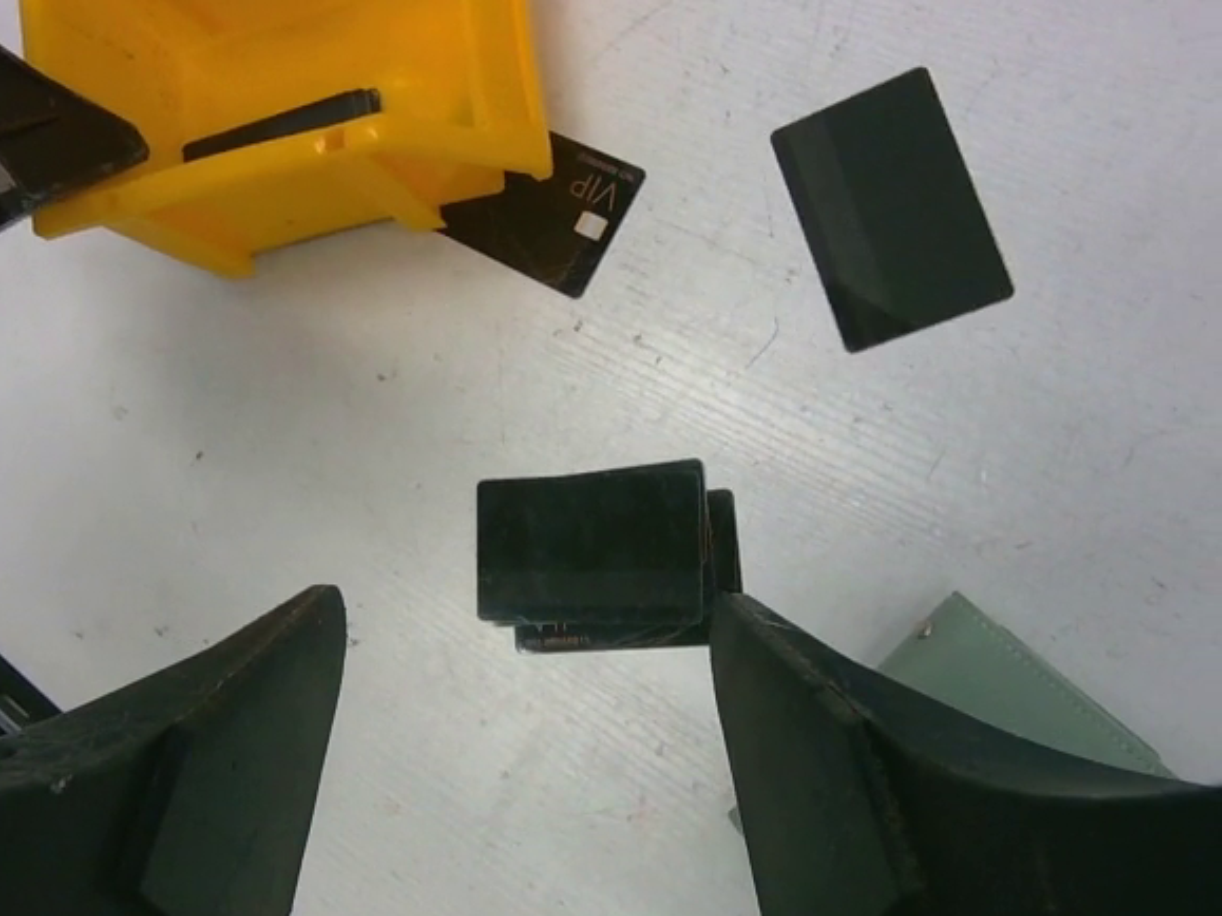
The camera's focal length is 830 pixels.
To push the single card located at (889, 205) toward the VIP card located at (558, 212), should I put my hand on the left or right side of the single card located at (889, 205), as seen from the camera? right
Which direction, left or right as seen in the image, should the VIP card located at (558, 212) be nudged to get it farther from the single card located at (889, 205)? left
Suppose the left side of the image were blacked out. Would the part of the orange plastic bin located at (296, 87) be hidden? yes
